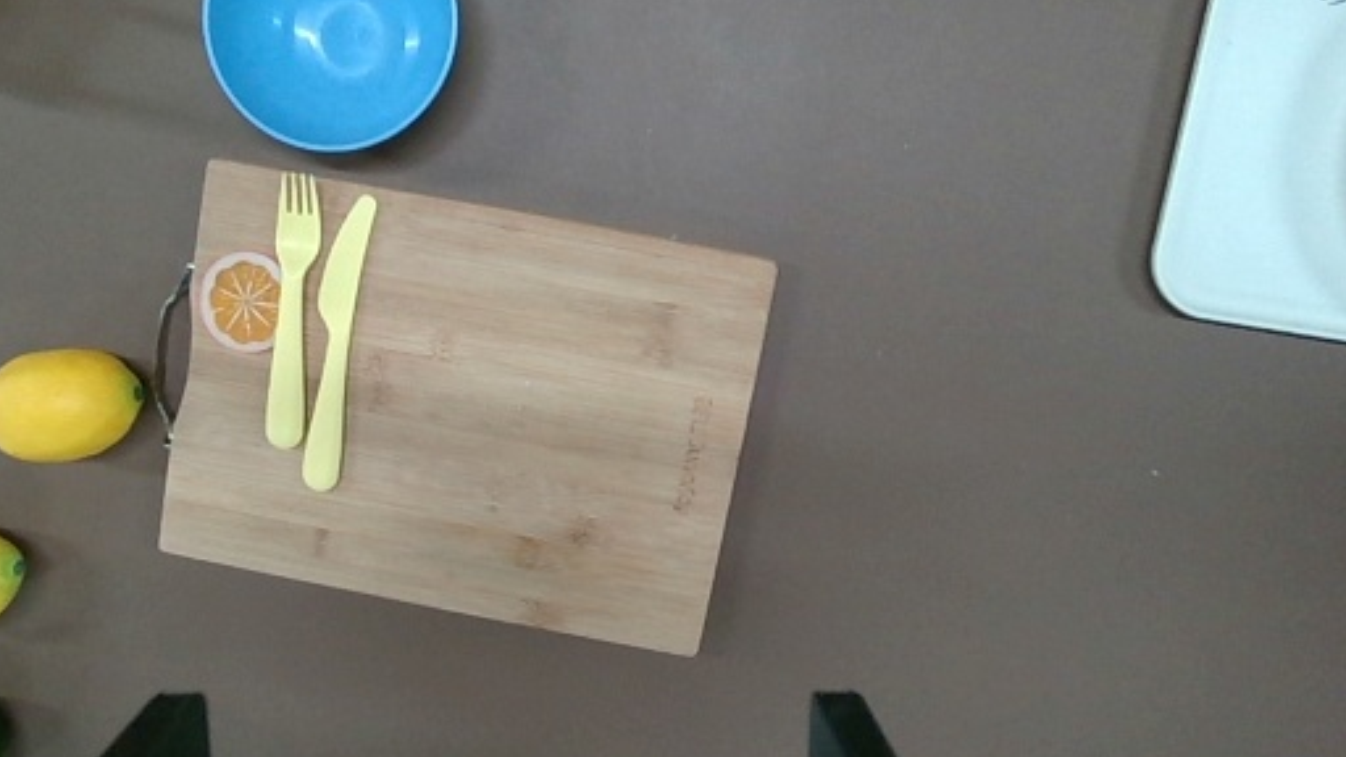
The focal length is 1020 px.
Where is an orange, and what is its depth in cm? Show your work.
Location: (243, 279)
Edges: (232, 347), (246, 251)
Apparent span = sqrt((246 - 232)**2 + (347 - 251)**2) = 97 px
Actual span ~ 5.6 cm
Distance = focal length * actual span / apparent span = 1020 * 5.6 / 97 = 58.9 cm
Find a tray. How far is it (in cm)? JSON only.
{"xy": [1271, 240], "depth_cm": 56.4}
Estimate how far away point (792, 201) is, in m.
0.578
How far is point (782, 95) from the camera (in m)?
0.571
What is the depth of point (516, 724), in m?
0.622
